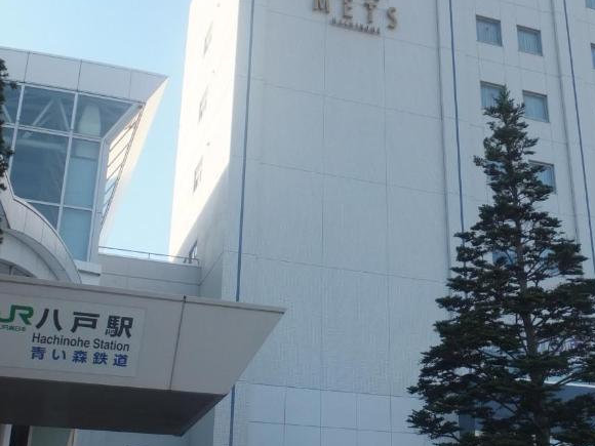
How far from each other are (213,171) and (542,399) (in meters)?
14.4

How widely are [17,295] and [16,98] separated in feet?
48.3

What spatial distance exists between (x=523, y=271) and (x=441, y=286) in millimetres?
8312

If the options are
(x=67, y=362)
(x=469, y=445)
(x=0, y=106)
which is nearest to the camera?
(x=0, y=106)

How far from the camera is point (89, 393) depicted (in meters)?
12.9

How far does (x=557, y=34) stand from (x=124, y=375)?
2485cm

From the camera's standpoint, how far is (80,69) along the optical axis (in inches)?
1044

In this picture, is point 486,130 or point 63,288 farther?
point 486,130

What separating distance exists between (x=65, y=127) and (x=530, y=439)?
15866 millimetres

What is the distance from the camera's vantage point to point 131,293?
41.9ft

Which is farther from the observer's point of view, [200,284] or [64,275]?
[200,284]

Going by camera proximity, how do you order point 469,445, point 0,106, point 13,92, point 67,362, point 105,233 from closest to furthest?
point 0,106 < point 67,362 < point 469,445 < point 13,92 < point 105,233

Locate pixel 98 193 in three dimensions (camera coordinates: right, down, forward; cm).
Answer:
(-541, -82, 2556)

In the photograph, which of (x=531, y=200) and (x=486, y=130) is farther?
(x=486, y=130)

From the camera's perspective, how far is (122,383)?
12.7 m

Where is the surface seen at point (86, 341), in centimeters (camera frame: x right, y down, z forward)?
(-284, 161, 1266)

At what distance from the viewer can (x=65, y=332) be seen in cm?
1263

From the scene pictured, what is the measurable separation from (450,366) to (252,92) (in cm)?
1240

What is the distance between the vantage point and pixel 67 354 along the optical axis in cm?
1257

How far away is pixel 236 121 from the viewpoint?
26.7 metres

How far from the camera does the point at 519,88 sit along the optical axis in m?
31.3

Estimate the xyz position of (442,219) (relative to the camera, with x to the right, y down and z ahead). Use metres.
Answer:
(4.46, -0.10, 27.78)

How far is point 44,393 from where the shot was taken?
42.5 ft
